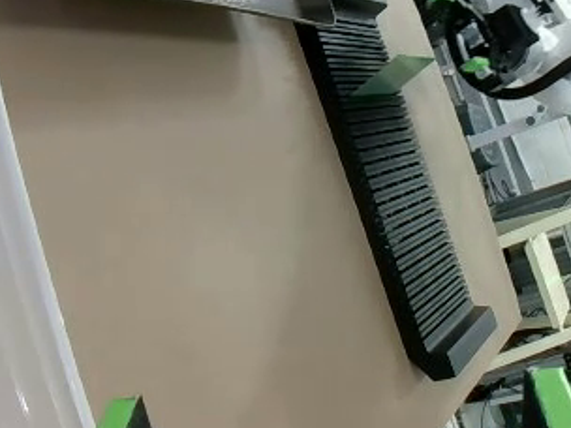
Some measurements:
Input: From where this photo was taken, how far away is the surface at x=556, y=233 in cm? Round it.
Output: 259
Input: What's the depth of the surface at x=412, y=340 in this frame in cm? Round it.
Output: 73
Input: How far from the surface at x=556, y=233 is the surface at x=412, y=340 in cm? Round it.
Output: 209
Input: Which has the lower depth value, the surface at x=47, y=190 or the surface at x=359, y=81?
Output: surface at x=47, y=190
